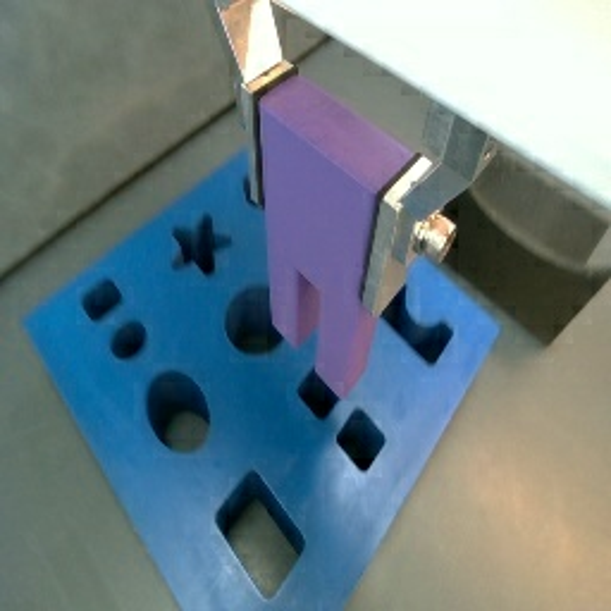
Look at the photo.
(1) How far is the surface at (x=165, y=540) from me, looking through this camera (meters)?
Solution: 0.187 meters
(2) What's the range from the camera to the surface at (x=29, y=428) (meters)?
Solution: 0.257 meters
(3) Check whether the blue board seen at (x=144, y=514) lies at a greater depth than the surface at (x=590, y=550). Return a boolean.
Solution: false
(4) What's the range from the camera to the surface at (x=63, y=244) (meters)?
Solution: 0.329 meters
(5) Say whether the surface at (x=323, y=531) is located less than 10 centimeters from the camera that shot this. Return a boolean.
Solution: false
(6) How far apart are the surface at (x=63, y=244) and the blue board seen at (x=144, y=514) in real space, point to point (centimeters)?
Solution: 22.5 centimeters
